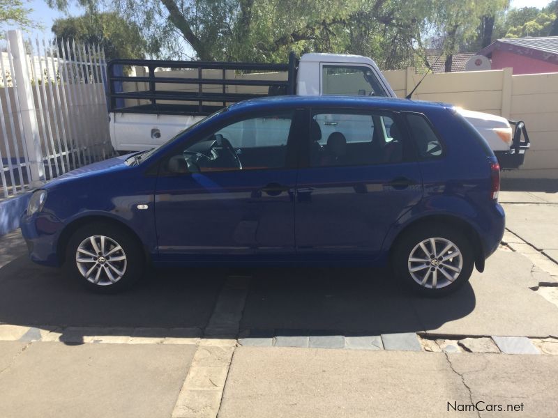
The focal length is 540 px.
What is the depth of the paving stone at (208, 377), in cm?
374.0
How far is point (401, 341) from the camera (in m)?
4.227
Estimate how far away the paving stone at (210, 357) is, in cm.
402.0
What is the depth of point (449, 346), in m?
4.199
